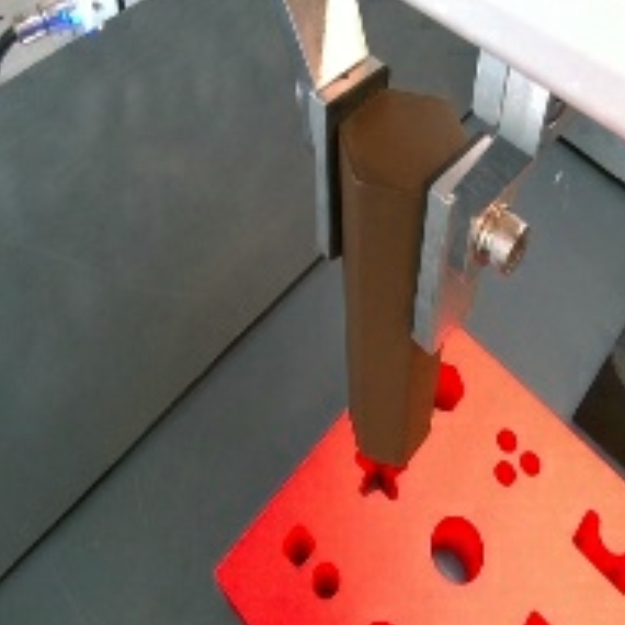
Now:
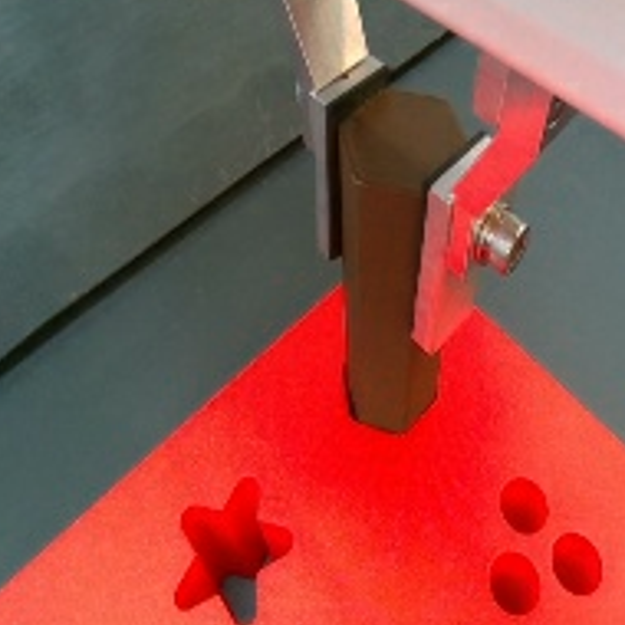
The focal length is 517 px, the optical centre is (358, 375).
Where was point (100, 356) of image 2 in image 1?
[255, 373]
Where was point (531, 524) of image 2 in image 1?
[509, 449]
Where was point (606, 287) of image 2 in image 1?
[541, 318]
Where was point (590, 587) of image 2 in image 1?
[536, 472]
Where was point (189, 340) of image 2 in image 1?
[307, 361]
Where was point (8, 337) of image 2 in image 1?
[201, 365]
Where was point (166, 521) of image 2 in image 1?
[346, 459]
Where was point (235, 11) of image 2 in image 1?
hidden
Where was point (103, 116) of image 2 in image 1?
[247, 226]
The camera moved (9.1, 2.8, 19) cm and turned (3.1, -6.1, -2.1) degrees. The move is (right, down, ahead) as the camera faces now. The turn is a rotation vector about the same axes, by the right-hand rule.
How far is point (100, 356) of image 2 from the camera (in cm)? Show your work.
Same point in image 1: (255, 373)
Lens distortion: small
Without the rotation = (255, 373) rotated by (-3.1, 6.1, 2.1) degrees = (311, 398)
Disparity in x = 311 - 100 = 211 px
Pixels from centre = 311 - 358 = -47 px
Depth = (focal length × move right - pixels from centre × move ahead) / disparity = (517 × 9.1 - (-47) × 19) / 211 = (4704.7 - (-893)) / 211 = 5597.7 / 211 = 26.5 cm
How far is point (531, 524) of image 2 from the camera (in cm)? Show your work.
Same point in image 1: (509, 449)
Lens distortion: small, but non-square pixels can throw off triangulation
Depth by eye ≈ 17.5 cm
